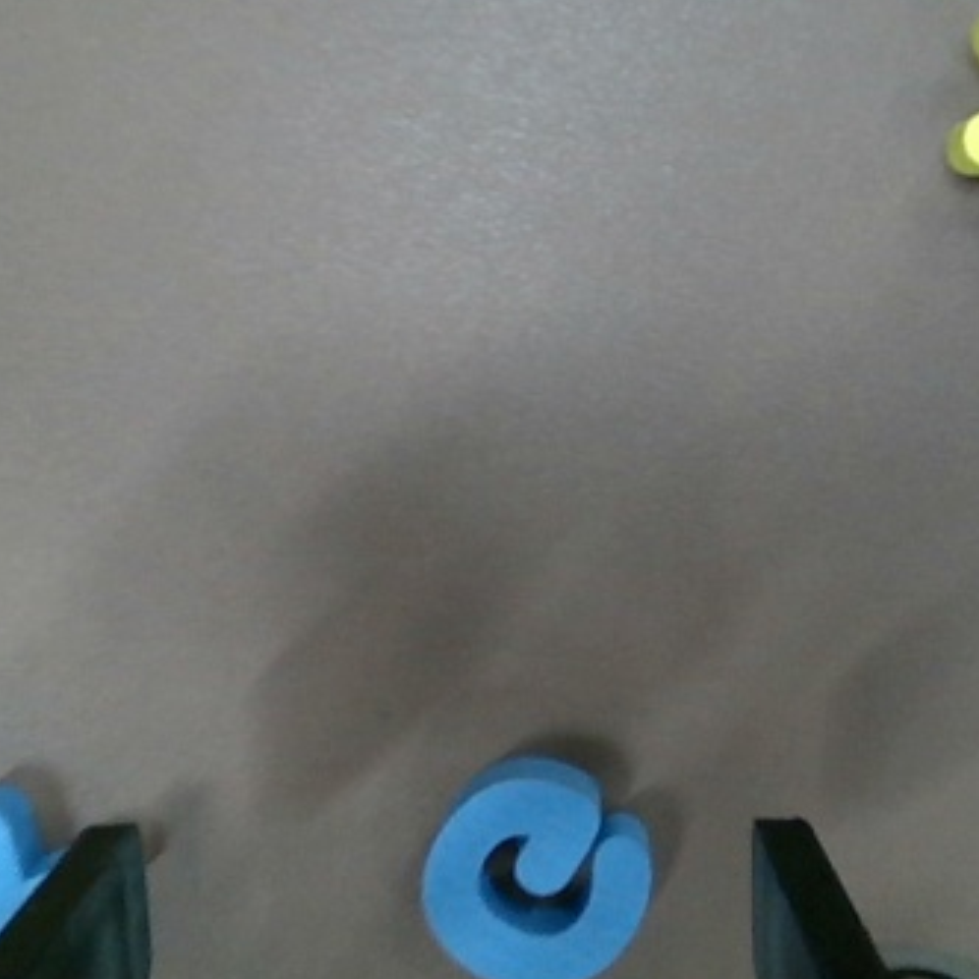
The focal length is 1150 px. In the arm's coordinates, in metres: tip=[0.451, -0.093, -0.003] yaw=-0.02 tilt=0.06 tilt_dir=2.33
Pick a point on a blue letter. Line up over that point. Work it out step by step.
Blue letter: pixel (535, 868)
Spot straight below the gripper: (451, 847)
Offset right in the image ≈ 0.012 m
Offset up in the image ≈ -0.002 m
Image right, in the arm's axes = (cos(yaw), sin(yaw)) = (cos(-0.02), sin(-0.02)) = (1.000, -0.020)
Image up, in the arm's axes = (-sin(yaw), cos(yaw)) = (0.020, 1.000)
Move = offset right × image right + offset up × image up = 0.012 × (1.000, -0.020) + (-0.002) × (0.020, 1.000) = (0.012, -0.002) m
New position = tip + move = (0.451, -0.093) + (0.012, -0.002) = (0.463, -0.095) m
Length of the move = √(0.012² + (-0.002)²) = 0.012 m
Lined up to begin with (within 0.02 m)? 0.012 < 0.02, so yes
